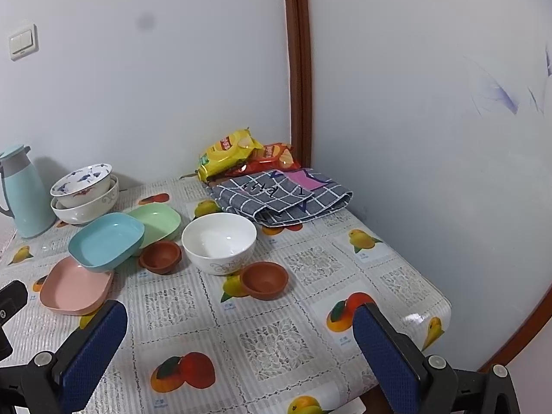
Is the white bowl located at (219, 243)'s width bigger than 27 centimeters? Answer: No
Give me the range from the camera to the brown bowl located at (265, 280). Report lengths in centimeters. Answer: Depth: 40.2 centimeters.
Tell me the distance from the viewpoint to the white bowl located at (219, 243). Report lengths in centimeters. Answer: About 47.7 centimeters.
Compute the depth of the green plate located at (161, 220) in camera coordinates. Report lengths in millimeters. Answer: 566 millimeters.
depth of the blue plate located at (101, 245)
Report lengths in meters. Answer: Maybe 0.457 meters.
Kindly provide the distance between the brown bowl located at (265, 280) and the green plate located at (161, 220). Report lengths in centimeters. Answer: About 28.4 centimeters, straight-line.
